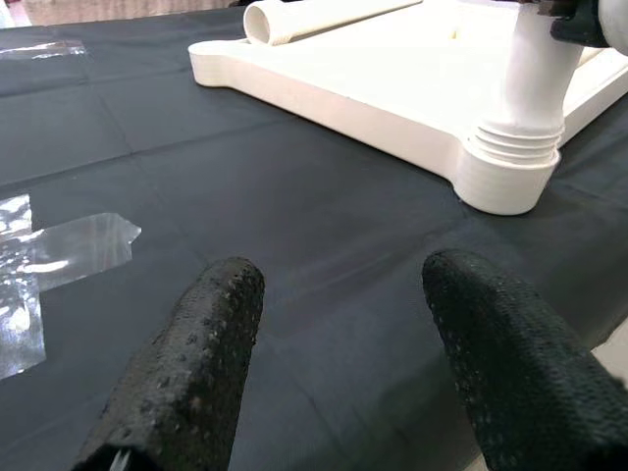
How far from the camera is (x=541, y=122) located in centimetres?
22.4

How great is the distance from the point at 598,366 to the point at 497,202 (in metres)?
0.205

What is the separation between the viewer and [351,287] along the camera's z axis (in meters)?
0.200

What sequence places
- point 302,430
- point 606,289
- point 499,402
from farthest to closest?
point 606,289 → point 302,430 → point 499,402

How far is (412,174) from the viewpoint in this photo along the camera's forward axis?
289 mm

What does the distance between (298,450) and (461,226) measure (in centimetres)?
16.3

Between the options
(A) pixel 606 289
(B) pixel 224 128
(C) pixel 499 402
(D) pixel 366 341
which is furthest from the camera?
(B) pixel 224 128

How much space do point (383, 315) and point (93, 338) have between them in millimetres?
130

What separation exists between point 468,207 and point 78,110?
34.3cm

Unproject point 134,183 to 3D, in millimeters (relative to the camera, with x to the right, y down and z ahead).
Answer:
(-126, -34, 267)

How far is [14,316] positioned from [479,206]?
259 millimetres

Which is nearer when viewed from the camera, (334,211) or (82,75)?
(334,211)

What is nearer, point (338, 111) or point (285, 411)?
point (285, 411)

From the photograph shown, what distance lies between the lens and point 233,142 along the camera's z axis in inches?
12.57

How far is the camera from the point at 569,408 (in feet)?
0.180

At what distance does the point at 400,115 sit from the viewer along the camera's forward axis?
0.942ft

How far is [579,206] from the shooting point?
0.263 m

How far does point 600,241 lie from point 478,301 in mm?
210

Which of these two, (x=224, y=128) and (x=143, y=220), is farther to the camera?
(x=224, y=128)

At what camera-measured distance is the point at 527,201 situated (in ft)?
0.813

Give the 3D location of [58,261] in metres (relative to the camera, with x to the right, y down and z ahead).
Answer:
(-0.138, 0.015, 0.205)

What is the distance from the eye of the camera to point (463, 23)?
1.771ft

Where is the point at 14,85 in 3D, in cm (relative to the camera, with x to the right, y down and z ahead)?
(-30.3, -14.6, 38.5)
